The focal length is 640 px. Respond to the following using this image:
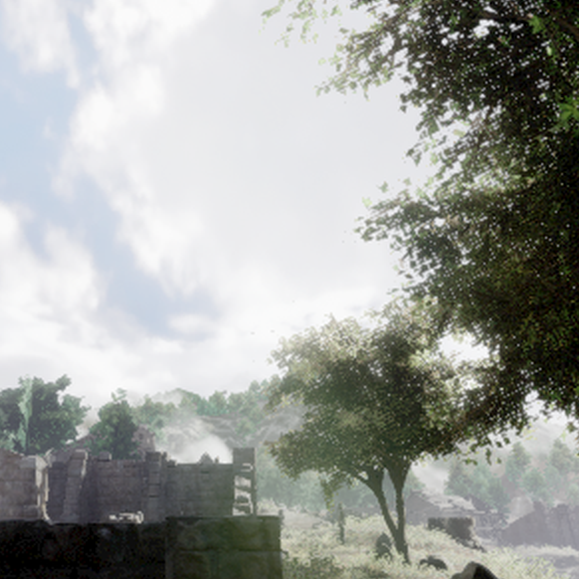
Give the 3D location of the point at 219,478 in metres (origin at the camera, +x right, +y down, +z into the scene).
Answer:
(-4.09, 10.38, 36.33)

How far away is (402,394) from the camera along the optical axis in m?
25.7

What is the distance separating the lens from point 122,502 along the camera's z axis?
35.5 meters

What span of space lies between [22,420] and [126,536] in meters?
67.7

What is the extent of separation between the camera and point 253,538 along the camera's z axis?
24.3ft

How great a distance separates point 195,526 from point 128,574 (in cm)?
100

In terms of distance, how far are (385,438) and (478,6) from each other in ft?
71.6

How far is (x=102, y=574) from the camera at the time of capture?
7474 mm

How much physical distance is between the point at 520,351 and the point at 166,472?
106 ft

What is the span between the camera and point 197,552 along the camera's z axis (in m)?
7.30

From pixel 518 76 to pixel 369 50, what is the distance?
1.84 meters

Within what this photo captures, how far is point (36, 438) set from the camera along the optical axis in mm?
68095

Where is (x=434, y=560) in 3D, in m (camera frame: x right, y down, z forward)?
(5.24, 9.95, 25.44)

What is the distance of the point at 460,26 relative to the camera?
490 centimetres

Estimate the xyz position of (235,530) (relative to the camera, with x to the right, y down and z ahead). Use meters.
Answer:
(-0.65, 2.68, 7.41)

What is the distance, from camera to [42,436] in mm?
68268

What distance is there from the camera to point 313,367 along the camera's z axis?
76.5 feet

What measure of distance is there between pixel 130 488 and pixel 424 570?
20442 mm
